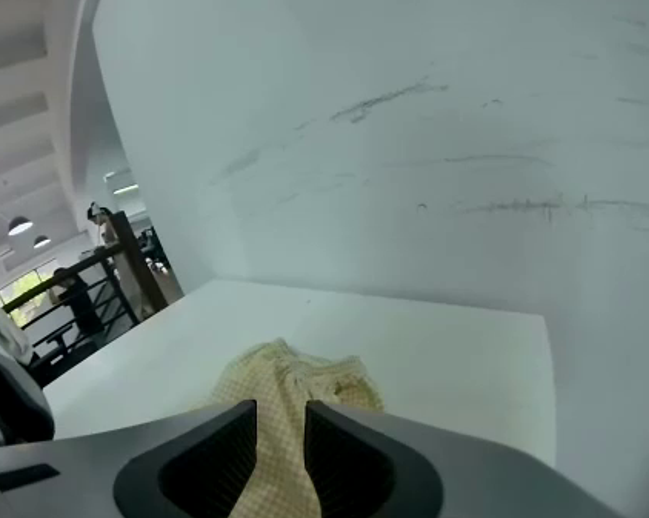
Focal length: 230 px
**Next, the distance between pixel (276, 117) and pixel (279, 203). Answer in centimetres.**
16.2 cm.

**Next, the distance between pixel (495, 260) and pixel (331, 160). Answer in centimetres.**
27.9 cm.

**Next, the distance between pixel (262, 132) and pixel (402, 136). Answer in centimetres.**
25.5 cm.

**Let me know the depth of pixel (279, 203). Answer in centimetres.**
45.5 cm.

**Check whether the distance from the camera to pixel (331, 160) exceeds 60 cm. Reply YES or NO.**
NO.

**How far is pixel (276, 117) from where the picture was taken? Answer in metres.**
0.379 m.

